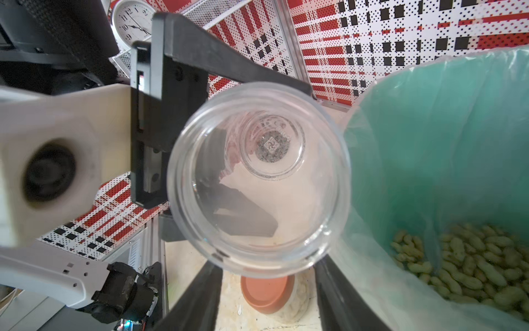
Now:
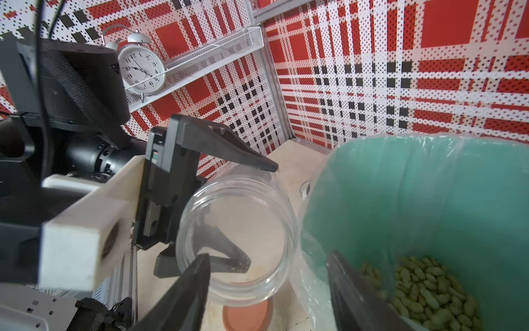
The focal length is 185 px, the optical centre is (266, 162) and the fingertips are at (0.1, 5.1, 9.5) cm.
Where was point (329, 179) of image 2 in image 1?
[363, 125]
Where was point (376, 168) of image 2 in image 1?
[429, 106]
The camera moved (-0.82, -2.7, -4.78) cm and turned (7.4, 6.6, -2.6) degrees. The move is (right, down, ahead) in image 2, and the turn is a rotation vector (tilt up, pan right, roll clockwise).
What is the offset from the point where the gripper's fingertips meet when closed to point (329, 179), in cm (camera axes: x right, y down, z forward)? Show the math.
Match in image 1: (363, 125)
Lens distortion: small, but non-square pixels can throw off triangulation
Depth by eye: about 26.1 cm
Right of the camera: about 9.0 cm
Down from the camera: about 2.1 cm
From the fingertips = (right, down, depth) - fingertips = (9.0, 2.1, 26.1) - (0.1, 5.1, 9.5) = (8.9, -3.0, 16.6) cm
Between the fingers? no
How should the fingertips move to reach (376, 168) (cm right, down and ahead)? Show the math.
Match in image 1: (429, 106)
Lens distortion: small, but non-square pixels can throw off triangulation
Depth by eye: about 29.3 cm
Right of the camera = (x - centre x) * depth / focal length = (376 - 266) * 29.3 / 185 = 17.4 cm
Down from the camera = (y - centre y) * depth / focal length = (168 - 162) * 29.3 / 185 = 1.0 cm
From the fingertips = (right, down, depth) - fingertips = (17.4, 1.0, 29.3) - (0.1, 5.1, 9.5) = (17.3, -4.1, 19.8) cm
Between the fingers? no
